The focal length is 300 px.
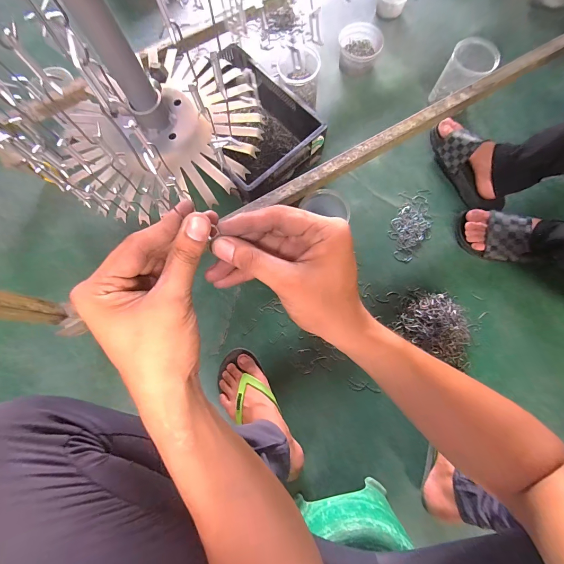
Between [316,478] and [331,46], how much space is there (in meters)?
1.097

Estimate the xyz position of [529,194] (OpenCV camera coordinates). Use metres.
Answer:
(0.621, -0.220, 0.745)

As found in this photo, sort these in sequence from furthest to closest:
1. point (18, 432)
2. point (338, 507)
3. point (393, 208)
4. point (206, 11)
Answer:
1. point (206, 11)
2. point (393, 208)
3. point (338, 507)
4. point (18, 432)

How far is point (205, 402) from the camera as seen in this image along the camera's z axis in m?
0.232

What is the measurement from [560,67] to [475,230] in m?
0.538

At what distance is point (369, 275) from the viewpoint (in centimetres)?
71.7

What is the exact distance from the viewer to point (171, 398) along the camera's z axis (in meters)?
0.201

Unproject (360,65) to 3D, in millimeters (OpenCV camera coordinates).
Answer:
(203, -559, 768)

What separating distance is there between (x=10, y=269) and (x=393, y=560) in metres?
0.996

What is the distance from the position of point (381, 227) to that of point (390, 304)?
0.190 meters

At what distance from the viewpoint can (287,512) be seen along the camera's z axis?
257 millimetres

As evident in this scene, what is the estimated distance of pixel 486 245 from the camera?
66.7cm

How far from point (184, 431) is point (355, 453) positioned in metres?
0.524

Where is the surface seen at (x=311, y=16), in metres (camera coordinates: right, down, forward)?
(0.087, -0.771, 0.863)

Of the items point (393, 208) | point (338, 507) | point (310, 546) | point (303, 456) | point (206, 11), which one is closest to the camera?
point (310, 546)

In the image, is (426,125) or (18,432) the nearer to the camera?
(18,432)

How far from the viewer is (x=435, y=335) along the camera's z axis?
63.8cm

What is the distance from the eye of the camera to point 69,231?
0.729 metres

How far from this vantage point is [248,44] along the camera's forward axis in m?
0.838

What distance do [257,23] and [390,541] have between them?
3.989 ft

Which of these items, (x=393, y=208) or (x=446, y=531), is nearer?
(x=446, y=531)

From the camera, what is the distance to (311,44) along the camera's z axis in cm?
84.0

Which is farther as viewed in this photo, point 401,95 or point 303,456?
point 401,95
